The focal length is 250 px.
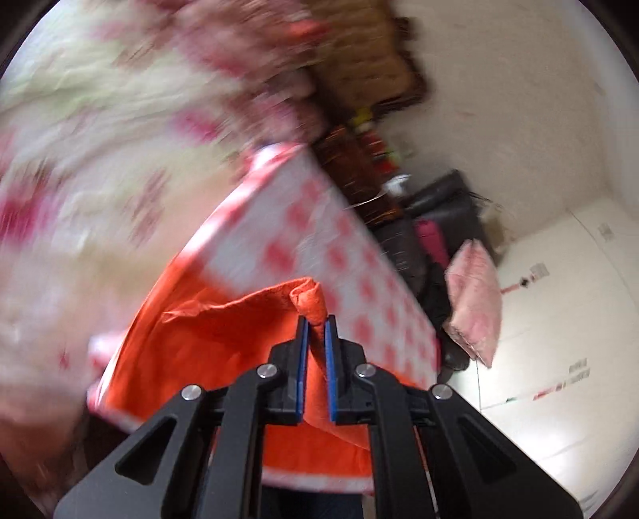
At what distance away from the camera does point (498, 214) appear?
1.321 m

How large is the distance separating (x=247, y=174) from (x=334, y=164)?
63.5 centimetres

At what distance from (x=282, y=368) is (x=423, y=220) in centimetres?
132.3

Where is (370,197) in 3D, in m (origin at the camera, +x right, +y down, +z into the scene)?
(0.261, -0.333, 1.185)

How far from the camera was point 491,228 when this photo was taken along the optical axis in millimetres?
1373

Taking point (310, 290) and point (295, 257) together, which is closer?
point (310, 290)

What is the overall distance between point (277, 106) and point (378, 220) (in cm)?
76.7

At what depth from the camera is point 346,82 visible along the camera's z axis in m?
1.147

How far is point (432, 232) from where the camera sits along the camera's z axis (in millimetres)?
1185

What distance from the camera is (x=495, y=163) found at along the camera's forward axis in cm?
126.9

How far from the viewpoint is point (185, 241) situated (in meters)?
0.400

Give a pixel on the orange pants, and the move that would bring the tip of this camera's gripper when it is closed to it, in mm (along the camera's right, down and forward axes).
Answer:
(223, 336), offset (-91, 35, 84)

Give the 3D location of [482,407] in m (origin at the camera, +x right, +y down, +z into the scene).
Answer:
(0.902, 0.792, 0.942)

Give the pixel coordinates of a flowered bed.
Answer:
[99,119]

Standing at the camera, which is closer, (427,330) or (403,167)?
(427,330)

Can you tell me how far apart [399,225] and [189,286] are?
113.9 cm

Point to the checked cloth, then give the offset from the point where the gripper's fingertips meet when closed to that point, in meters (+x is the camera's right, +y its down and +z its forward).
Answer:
[303, 239], offset (-0.025, -0.077, 0.291)

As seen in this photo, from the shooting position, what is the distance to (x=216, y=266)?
27.0 centimetres

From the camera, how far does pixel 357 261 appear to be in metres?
0.545

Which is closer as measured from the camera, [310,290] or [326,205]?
[310,290]
